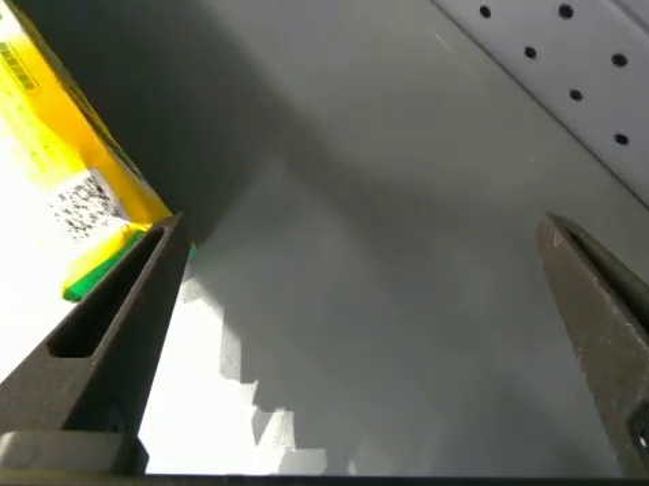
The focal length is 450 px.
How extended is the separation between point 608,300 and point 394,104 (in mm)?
122

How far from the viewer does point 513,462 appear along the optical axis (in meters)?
0.17

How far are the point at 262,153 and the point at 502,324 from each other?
11.5 cm

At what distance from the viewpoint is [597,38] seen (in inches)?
6.22

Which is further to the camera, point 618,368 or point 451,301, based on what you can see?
point 451,301

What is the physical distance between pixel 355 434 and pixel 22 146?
140 millimetres

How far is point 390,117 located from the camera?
186 millimetres

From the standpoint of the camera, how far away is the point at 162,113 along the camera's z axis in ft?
0.59

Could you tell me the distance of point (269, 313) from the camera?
165 millimetres

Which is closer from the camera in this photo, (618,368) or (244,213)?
(618,368)

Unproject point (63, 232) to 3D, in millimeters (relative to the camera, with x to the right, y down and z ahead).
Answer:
(-72, -3, 124)

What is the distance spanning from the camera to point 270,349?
0.16 metres

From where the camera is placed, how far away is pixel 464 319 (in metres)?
0.17

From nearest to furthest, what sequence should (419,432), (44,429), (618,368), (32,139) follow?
1. (44,429)
2. (618,368)
3. (32,139)
4. (419,432)

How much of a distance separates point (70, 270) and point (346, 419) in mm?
102

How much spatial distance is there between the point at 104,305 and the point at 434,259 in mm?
122

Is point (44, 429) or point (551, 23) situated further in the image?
point (551, 23)

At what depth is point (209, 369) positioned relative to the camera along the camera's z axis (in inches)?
6.29

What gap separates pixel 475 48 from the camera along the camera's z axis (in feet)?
0.64

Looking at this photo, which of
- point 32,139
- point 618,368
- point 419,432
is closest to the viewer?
point 618,368

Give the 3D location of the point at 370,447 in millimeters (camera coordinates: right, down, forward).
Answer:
(16, 73, 160)

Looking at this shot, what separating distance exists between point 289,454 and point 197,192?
0.10m

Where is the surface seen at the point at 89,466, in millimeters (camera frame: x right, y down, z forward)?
(-32, 30, 61)
